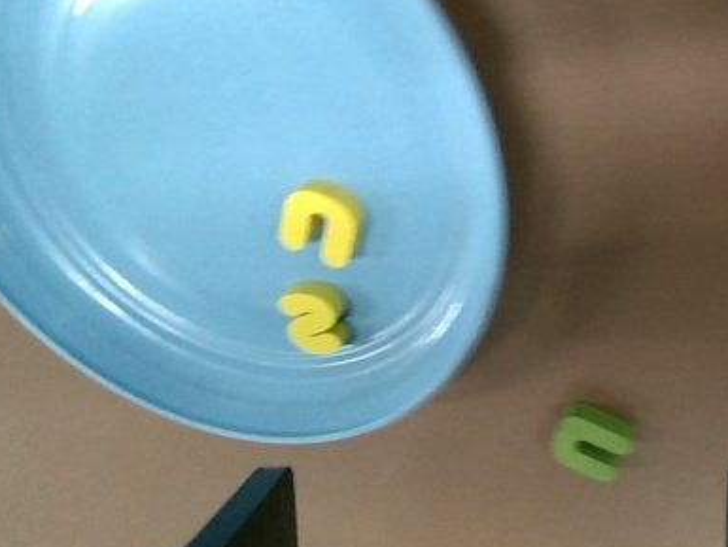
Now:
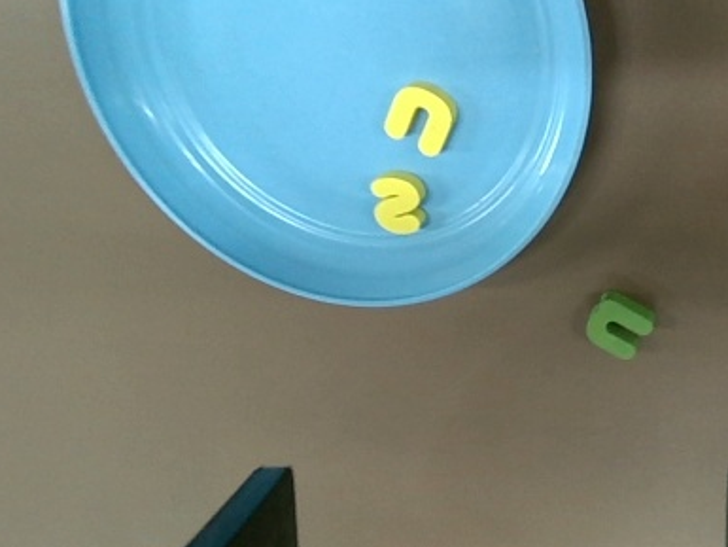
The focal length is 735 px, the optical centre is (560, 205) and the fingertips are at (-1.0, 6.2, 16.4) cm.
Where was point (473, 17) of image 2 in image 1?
[362, 101]
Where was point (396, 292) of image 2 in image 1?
[324, 424]
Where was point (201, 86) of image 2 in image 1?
[74, 195]
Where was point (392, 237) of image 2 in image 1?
[313, 358]
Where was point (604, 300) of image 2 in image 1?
[570, 416]
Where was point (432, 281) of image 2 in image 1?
[363, 409]
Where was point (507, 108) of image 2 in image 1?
[419, 205]
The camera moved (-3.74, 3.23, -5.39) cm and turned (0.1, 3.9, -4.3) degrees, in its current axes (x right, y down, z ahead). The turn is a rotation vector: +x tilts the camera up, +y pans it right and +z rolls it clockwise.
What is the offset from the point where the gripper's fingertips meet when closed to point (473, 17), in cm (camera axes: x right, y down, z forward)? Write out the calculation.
Same point in image 1: (362, 101)
Lens distortion: small
Corrected for the turn = (362, 101) rotated by (-0.1, -3.9, 4.3) degrees = (316, 83)
Disparity in x = 316 - 473 = -157 px
Pixels from centre = 316 - 560 = -244 px
Depth = (focal length · move right - pixels from centre · move ahead) / disparity = (735 · (-3.74) - (-244) · (-5.39)) / (-157) = (-2748.9 - 1315.16) / (-157) = -4064.06 / (-157) = 25.9 cm
Right of the camera = (x - centre x) · depth / focal length = (473 - 560) · 25.9 / 735 = -3.1 cm
Down from the camera = (y - centre y) · depth / focal length = (17 - 205) · 25.9 / 735 = -6.6 cm
From the fingertips = (right, down, depth) - fingertips = (-3.1, -6.6, 25.9) - (-1.0, 6.2, 16.4) = (-2.1, -12.8, 9.5) cm
Between the fingers? no
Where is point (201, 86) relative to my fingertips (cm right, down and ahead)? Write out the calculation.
Same point in image 1: (74, 195)
Lens distortion: small
Corrected for the turn = (74, 195) rotated by (-0.1, -3.9, 4.3) degrees = (1, 156)
Disparity in x = 1 - 201 = -200 px
Pixels from centre = 1 - 560 = -559 px
Depth = (focal length · move right - pixels from centre · move ahead) / disparity = (735 · (-3.74) - (-559) · (-5.39)) / (-200) = (-2748.9 - 3013.01) / (-200) = -5761.91 / (-200) = 28.8 cm
Right of the camera = (x - centre x) · depth / focal length = (201 - 560) · 28.8 / 735 = -14.1 cm
Down from the camera = (y - centre y) · depth / focal length = (86 - 205) · 28.8 / 735 = -4.7 cm
From the fingertips = (right, down, depth) - fingertips = (-14.1, -4.7, 28.8) - (-1.0, 6.2, 16.4) = (-13.1, -10.9, 12.4) cm
Between the fingers? no
